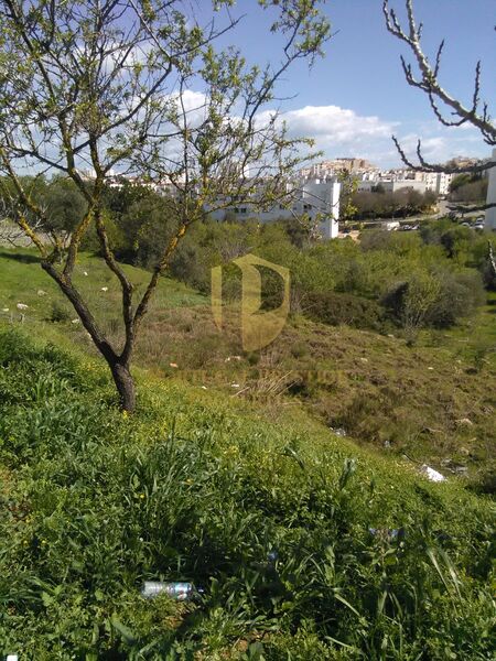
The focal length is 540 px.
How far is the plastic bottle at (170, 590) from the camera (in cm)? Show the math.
Edges: (141, 590), (194, 591)
Real span: about 24.8 cm
Span in the image = sqrt((194 - 141)^2 + (591 - 590)^2) = 53 px
Distance = focal length * real span / span in the image = 540 * 24.8 / 53 = 252.7 cm
